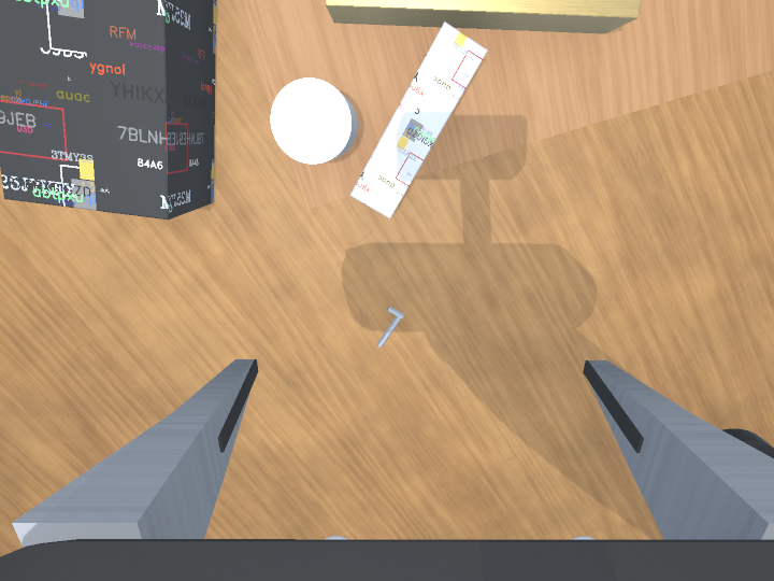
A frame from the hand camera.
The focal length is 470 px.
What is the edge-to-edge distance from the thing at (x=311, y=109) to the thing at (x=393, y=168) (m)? approx. 0.02 m
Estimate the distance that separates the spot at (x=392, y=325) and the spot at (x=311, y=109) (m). approx. 0.19 m
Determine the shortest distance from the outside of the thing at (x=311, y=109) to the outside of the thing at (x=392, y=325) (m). approx. 0.13 m
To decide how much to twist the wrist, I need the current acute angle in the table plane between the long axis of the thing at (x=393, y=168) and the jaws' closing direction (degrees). approx. 60 degrees
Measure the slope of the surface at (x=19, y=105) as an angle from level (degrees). approx. 0 degrees
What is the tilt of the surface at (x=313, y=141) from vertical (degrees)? approx. 90 degrees
